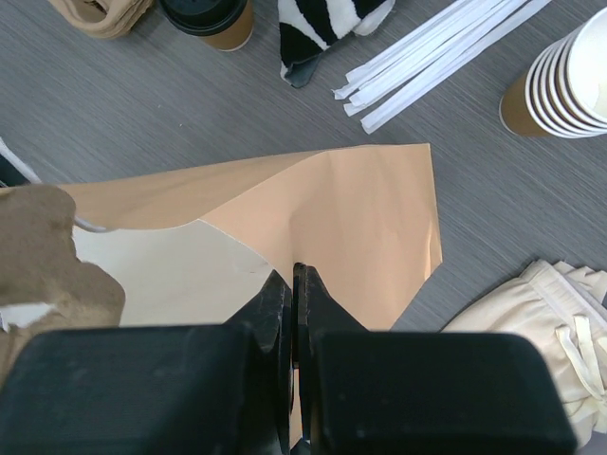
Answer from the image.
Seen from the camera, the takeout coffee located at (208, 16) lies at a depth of 13.2in.
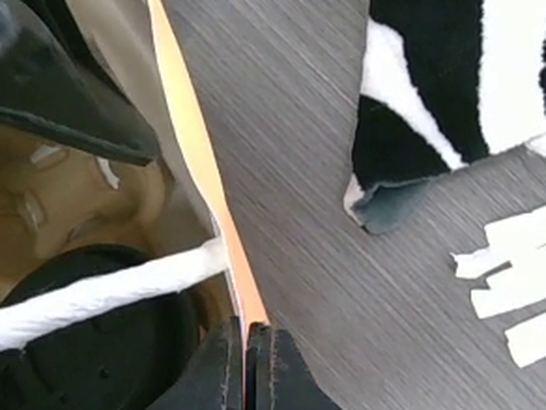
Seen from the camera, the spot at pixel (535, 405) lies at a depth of 14.1in.
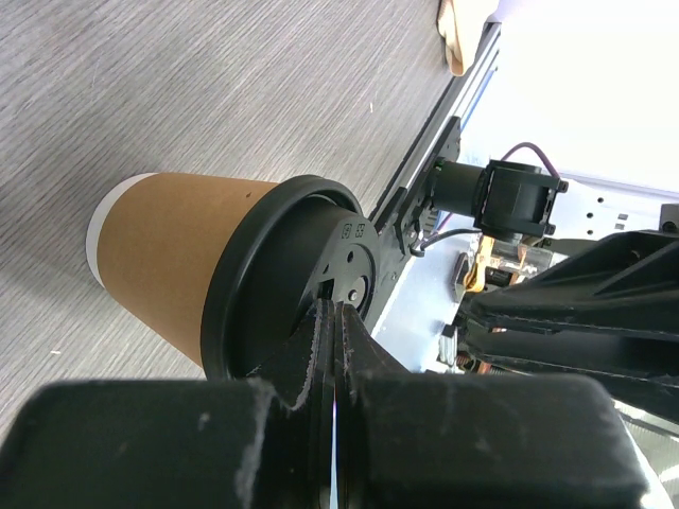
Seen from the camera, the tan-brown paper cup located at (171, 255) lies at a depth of 5.3in.
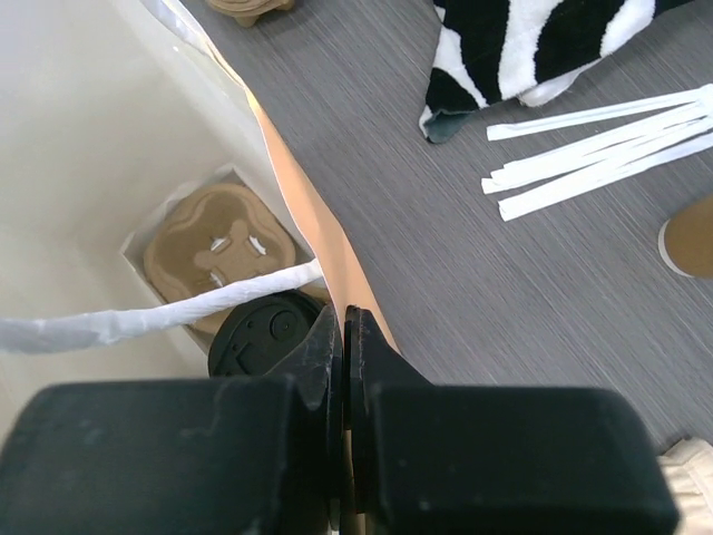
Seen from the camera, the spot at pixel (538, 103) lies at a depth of 15.2in.
